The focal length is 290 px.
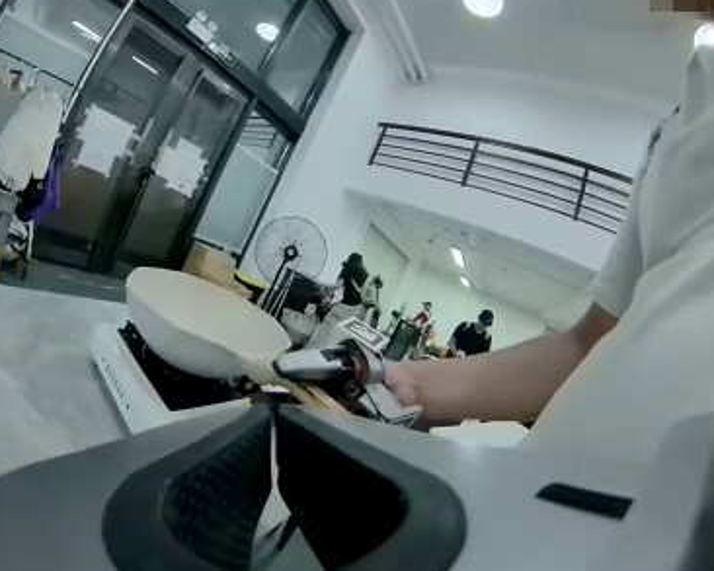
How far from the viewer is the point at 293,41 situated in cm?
318.8

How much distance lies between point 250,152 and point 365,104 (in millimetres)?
2169

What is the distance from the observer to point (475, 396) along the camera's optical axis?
38.2 centimetres

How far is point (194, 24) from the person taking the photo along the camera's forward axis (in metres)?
1.91

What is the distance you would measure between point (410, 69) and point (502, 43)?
1680 mm

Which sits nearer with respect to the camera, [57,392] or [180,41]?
[57,392]

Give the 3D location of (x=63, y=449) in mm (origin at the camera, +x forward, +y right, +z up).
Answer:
(218, -336, -215)

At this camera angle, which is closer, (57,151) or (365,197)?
(57,151)

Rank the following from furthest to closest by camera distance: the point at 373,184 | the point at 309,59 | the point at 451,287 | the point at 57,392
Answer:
the point at 451,287, the point at 373,184, the point at 309,59, the point at 57,392

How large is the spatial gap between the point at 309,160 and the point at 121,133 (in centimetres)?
237.5

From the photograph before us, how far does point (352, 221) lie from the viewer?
5.13 m

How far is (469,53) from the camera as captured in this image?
3.76 meters

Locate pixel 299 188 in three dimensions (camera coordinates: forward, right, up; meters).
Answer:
(3.792, -0.736, 1.321)

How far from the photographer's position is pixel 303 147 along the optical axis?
146.77 inches

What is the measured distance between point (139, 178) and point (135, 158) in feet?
0.66

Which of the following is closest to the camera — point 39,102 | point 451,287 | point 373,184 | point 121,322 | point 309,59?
point 121,322

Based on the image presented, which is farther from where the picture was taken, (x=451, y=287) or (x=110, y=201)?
(x=451, y=287)

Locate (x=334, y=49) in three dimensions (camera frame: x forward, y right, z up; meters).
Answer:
(3.822, -0.141, 3.628)

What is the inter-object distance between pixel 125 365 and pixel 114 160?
273.5 cm

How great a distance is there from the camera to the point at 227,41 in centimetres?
240.7

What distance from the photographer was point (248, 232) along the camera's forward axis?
3.79 m

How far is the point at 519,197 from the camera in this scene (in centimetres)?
365.2

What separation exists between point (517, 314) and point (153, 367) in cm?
711.3
